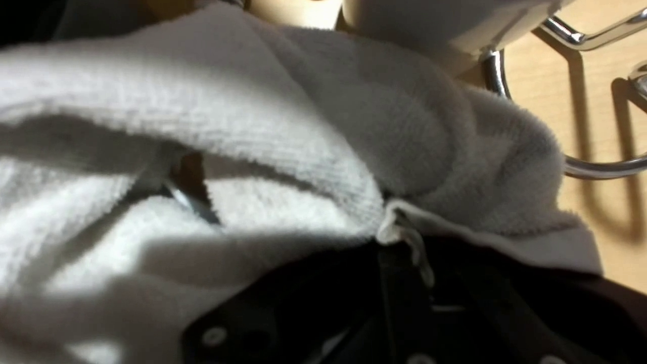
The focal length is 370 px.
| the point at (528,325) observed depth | 0.079 m. |
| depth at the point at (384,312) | 0.085 m. |
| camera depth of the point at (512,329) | 0.078 m. |
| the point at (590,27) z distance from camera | 0.218 m. |
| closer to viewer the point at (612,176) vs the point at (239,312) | The point at (239,312). |
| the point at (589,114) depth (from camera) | 0.222 m. |
